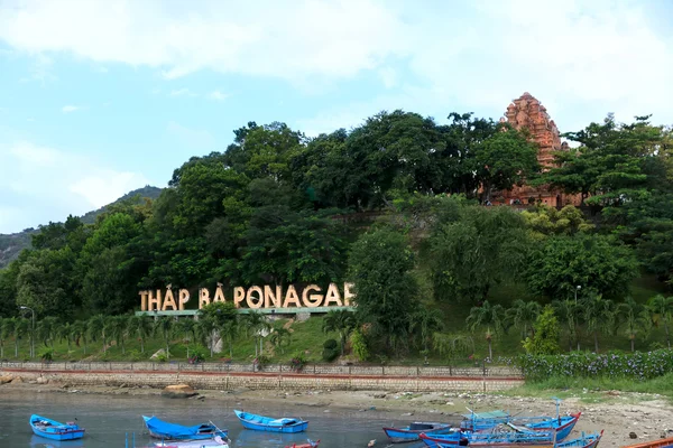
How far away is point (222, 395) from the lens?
56.9 metres

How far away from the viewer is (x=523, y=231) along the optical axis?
63.5 meters

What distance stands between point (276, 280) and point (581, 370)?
35567mm

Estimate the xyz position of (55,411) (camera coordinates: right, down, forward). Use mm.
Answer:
(-20164, 13483, 52750)

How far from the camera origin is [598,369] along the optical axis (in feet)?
162

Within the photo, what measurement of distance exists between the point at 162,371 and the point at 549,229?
38912 millimetres

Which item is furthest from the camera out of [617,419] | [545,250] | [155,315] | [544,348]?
[155,315]

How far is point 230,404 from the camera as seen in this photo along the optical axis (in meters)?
53.3

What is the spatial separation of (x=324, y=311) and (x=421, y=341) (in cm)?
1366

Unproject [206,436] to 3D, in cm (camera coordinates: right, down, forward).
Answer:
(-722, 1184, 4094)

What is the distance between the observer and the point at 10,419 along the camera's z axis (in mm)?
50344

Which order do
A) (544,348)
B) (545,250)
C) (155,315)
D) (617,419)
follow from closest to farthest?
(617,419) < (544,348) < (545,250) < (155,315)

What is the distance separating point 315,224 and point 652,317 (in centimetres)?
3412

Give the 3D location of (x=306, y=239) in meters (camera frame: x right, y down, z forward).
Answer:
(-2.99, 1.53, 74.06)

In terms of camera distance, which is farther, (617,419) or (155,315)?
(155,315)

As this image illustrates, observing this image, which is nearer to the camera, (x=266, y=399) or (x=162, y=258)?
(x=266, y=399)

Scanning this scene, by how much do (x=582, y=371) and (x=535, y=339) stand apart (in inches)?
174

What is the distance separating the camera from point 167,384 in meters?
61.9

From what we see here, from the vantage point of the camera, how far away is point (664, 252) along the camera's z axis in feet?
205

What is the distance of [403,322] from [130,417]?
2110cm

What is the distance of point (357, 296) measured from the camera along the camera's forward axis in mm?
58594

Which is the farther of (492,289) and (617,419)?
(492,289)

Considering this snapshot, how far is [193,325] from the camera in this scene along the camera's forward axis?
2596 inches
